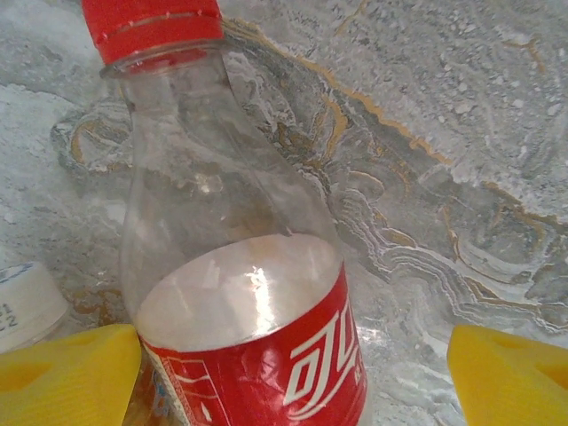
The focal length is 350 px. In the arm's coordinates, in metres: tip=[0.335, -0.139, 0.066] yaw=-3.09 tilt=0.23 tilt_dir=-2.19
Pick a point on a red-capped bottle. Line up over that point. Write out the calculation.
Red-capped bottle: at (235, 295)
Going straight down, the gripper lands at: (293, 344)
Offset right in the picture ~ -0.014 m
Offset up in the picture ~ 0.019 m
Picture right, in the arm's axes = (cos(yaw), sin(yaw)) = (cos(-3.09), sin(-3.09)) = (-0.999, -0.052)
Picture up, in the arm's axes = (-sin(yaw), cos(yaw)) = (0.052, -0.999)
Move = offset right * picture right + offset up * picture up = -0.014 * (-0.999, -0.052) + 0.019 * (0.052, -0.999) = (0.015, -0.018) m
New position = tip + move = (0.335, -0.139) + (0.015, -0.018) = (0.350, -0.157) m
Distance to move = sqrt(0.015**2 + (-0.018)**2) = 0.023 m
Already lined up (within 0.02 m)? 0.023 >= 0.02, so no
